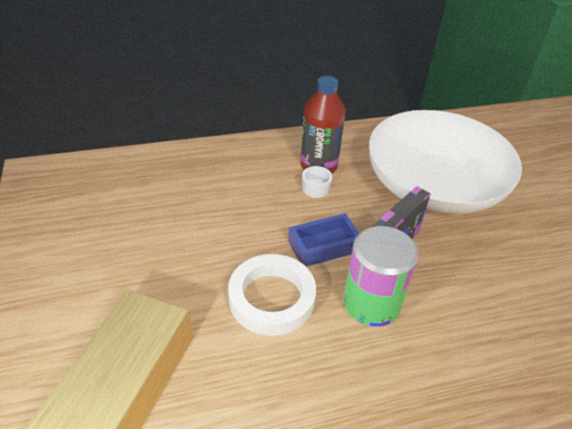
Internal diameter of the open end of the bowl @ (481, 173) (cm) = 23
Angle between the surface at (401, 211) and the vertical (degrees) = 89
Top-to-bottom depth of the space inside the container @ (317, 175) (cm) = 2
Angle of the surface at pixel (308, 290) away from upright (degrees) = 90
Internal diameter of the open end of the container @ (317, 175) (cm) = 4
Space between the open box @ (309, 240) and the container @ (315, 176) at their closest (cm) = 7
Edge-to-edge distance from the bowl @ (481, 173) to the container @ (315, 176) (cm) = 6
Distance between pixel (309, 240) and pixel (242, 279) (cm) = 12
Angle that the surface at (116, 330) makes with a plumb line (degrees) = 90
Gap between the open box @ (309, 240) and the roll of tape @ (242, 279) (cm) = 1
